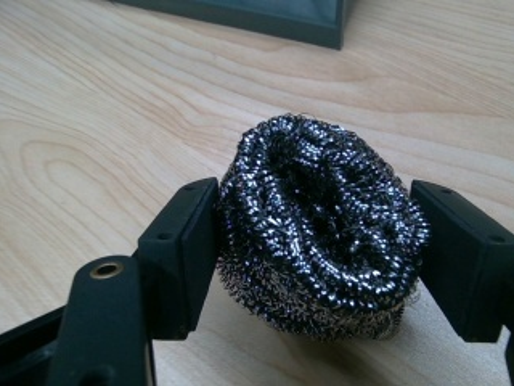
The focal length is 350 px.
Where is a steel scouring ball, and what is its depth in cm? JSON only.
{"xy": [317, 245], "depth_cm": 7.6}
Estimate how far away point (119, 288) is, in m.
0.06
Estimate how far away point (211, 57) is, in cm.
19.5
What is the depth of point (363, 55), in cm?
18.3
